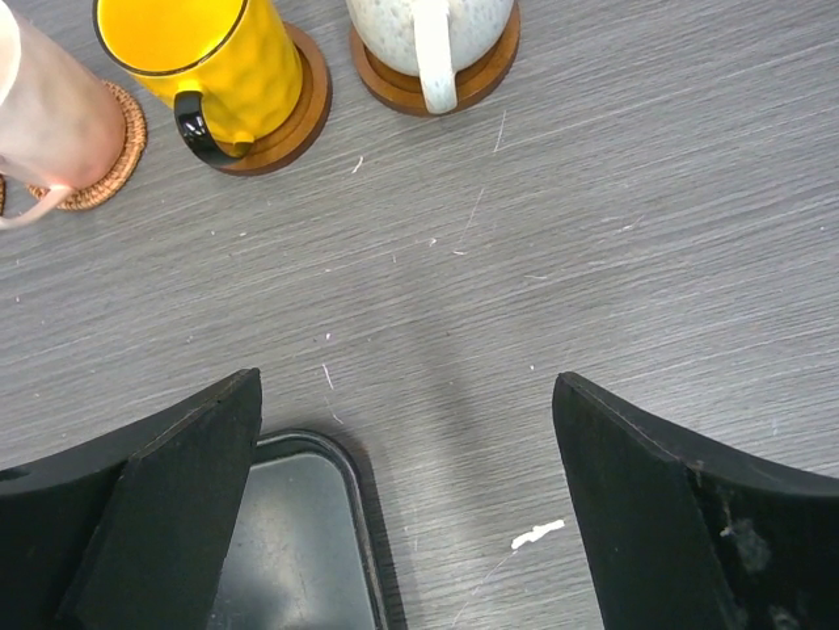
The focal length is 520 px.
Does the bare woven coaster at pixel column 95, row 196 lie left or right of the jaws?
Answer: The lateral correction needed for the bare woven coaster at pixel column 95, row 196 is to the left.
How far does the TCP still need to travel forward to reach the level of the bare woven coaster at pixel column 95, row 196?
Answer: Projected onto the approach axis, the distance from the fingertips to the bare woven coaster at pixel column 95, row 196 comes to 0.21 m.
